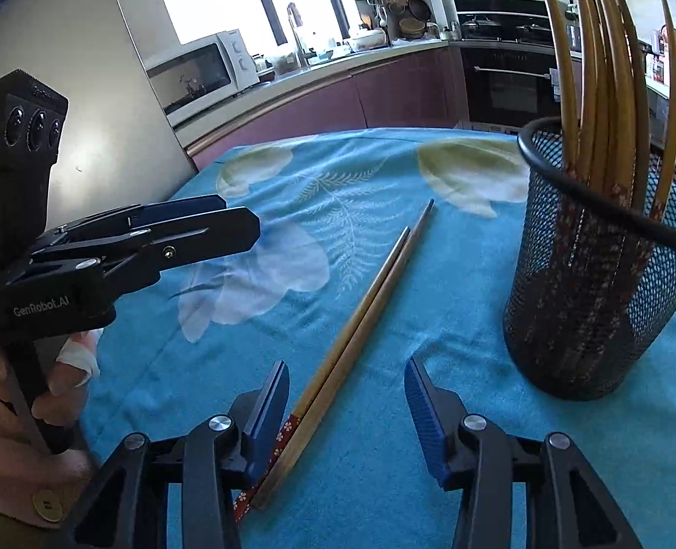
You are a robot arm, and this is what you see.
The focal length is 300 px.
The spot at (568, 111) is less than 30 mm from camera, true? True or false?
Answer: false
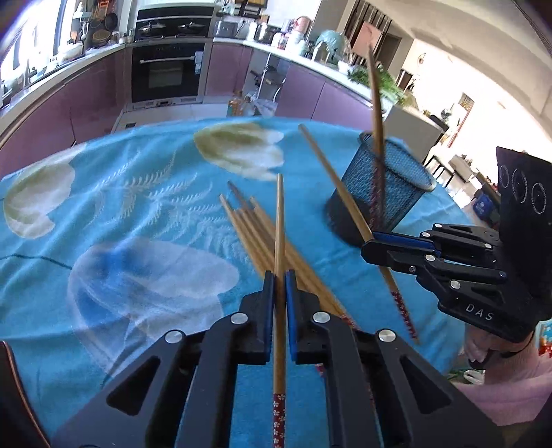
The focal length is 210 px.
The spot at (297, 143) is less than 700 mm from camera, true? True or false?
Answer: true
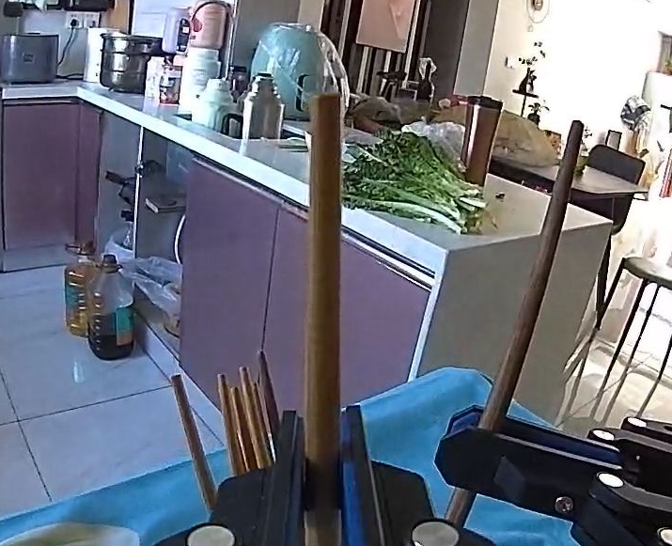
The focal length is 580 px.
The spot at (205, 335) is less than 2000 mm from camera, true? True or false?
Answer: true
